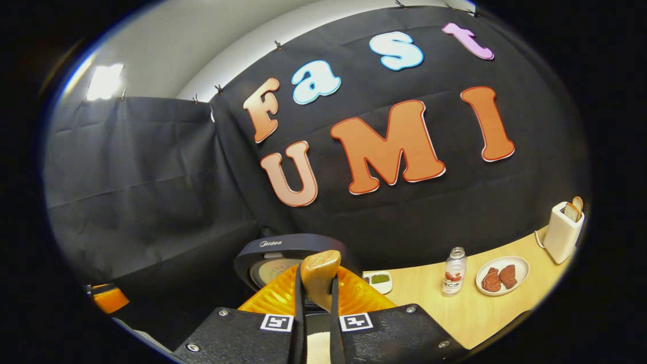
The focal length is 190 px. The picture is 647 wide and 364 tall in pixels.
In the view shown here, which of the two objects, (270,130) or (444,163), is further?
(270,130)

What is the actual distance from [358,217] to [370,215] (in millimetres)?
52

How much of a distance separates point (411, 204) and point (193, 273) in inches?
38.03

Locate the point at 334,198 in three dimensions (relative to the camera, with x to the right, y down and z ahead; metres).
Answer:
(0.043, 0.075, 0.735)

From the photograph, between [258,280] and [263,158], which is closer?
[258,280]

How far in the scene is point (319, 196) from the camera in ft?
2.498

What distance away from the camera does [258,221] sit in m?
0.991

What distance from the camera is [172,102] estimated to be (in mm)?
677

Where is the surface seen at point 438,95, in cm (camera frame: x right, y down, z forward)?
(40.9, -34.1, 48.9)

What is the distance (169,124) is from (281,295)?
1.046 m

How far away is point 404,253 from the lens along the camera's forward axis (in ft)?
2.150

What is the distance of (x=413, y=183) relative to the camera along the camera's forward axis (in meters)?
0.602

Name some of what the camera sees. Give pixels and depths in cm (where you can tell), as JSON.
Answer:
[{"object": "small bottle", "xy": [453, 276], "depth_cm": 33.7}, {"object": "cooker lid", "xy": [276, 257], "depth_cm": 24.3}, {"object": "spoon handle", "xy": [319, 276], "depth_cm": 10.9}, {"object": "white toaster", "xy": [563, 230]}]

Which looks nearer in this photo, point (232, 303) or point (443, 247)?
point (443, 247)

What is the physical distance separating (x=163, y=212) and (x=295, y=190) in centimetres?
61.9

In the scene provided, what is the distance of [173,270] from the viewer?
0.491 m

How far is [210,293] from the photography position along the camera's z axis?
59.1 centimetres

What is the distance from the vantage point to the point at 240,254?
258mm
